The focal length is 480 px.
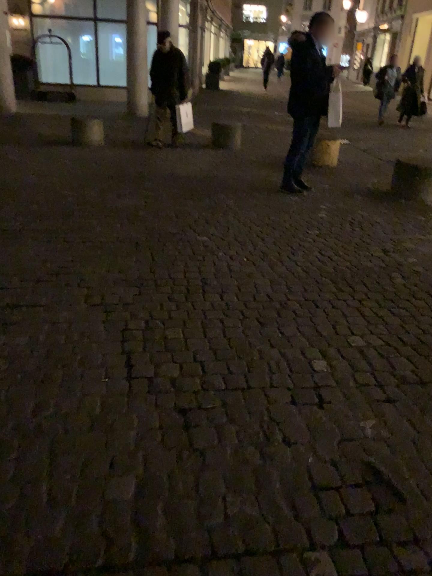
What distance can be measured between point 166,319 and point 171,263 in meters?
0.80

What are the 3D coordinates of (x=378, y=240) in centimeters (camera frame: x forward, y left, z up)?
(398, -136, 34)

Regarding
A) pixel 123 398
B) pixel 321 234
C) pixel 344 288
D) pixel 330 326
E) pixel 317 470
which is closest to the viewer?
pixel 317 470

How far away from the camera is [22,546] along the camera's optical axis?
4.33ft

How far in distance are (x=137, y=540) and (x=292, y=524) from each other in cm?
46

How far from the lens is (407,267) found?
11.3ft

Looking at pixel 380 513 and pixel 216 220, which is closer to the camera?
pixel 380 513

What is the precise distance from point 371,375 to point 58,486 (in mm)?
1399

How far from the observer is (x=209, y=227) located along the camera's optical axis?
13.3 ft

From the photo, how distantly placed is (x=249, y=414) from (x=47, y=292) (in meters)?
1.49

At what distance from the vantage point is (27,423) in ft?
5.78

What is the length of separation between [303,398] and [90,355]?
98cm

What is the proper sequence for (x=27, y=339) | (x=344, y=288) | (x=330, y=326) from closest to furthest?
(x=27, y=339) → (x=330, y=326) → (x=344, y=288)

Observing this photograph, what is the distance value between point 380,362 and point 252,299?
84 centimetres

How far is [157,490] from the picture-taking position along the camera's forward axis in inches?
59.6

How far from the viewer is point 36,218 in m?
4.03

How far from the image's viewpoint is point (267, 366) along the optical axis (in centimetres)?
219

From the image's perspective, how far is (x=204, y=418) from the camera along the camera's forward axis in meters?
1.84

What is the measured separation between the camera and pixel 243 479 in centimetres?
158

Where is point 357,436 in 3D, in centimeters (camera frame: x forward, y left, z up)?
(180, -54, -58)

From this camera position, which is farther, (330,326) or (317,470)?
(330,326)

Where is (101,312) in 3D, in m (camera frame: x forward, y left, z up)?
(2.57, 0.61, -0.17)

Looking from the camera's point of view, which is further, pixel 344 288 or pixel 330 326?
pixel 344 288
